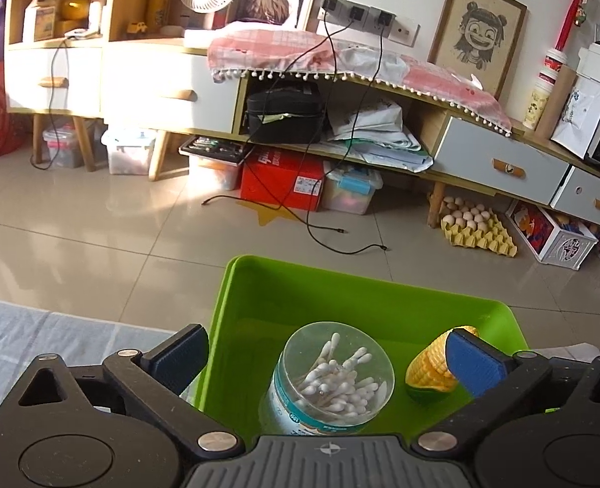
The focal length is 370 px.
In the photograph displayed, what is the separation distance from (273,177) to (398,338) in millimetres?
770

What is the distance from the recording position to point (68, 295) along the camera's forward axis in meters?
0.69

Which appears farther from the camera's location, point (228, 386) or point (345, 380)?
point (228, 386)

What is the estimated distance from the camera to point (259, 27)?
3.054ft

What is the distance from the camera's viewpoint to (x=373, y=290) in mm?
297

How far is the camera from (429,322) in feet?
1.04

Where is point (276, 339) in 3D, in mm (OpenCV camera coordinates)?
(-21, 80, 306)

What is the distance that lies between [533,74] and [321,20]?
30.70 inches

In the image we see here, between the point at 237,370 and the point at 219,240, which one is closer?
the point at 237,370

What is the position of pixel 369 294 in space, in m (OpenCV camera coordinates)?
(0.056, 0.042, 0.300)

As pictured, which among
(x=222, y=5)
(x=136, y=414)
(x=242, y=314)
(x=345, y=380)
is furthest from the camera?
(x=222, y=5)

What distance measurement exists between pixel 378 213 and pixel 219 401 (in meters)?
1.00

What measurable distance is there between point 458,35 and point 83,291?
50.61 inches

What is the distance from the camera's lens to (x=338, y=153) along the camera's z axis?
37.89 inches

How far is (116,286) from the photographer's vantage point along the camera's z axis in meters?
0.74

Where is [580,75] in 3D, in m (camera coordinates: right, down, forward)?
(0.963, -0.596, 0.928)

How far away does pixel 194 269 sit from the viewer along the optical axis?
2.731ft

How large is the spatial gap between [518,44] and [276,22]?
82.7 centimetres

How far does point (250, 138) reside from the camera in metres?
0.92

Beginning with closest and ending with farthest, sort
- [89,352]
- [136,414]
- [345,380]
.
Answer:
[136,414] → [345,380] → [89,352]

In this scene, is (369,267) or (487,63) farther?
(487,63)

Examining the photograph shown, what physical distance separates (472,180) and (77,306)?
108.2 centimetres

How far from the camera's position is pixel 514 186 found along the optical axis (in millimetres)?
1016
